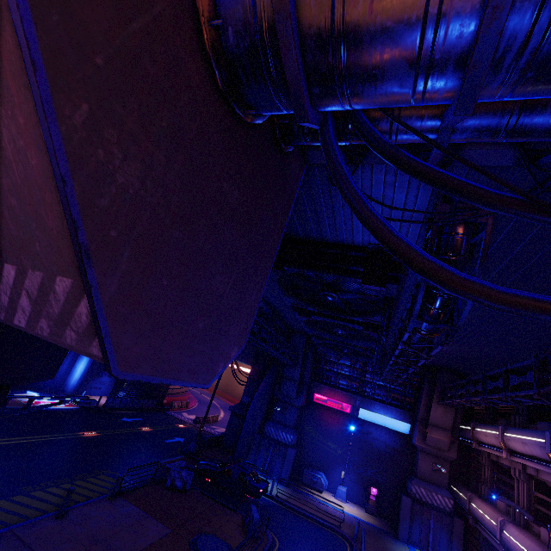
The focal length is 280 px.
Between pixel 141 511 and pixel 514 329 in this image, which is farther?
pixel 141 511

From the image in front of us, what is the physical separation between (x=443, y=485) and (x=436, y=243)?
80.6 feet

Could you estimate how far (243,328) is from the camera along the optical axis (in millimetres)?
4613

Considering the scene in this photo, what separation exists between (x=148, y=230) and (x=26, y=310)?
1633mm

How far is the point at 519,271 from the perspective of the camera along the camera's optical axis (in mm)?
8031

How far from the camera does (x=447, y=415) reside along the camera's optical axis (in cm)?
2195

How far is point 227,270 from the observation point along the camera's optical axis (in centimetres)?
388

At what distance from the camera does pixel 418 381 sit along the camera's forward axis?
24.7 metres

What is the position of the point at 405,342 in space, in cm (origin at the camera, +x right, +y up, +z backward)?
(404, -208, -859)

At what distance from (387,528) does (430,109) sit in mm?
29335

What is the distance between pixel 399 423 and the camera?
25.6 meters

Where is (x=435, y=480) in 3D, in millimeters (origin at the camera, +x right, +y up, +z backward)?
(12509, -16082, -21578)

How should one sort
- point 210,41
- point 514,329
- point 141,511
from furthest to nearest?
point 141,511
point 514,329
point 210,41

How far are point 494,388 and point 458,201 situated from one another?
39.3ft

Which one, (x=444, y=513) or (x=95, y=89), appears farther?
(x=444, y=513)

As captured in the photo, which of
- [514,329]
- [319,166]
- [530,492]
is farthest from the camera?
[530,492]

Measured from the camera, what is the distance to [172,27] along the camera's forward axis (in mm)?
2406

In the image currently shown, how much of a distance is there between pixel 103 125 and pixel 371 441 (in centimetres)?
3132

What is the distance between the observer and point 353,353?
23.0m

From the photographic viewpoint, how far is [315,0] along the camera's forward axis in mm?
2285

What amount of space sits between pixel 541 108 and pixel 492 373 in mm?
14004

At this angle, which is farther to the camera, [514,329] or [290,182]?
[514,329]

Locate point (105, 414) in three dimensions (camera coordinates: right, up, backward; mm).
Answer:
(-16770, -13713, -27172)
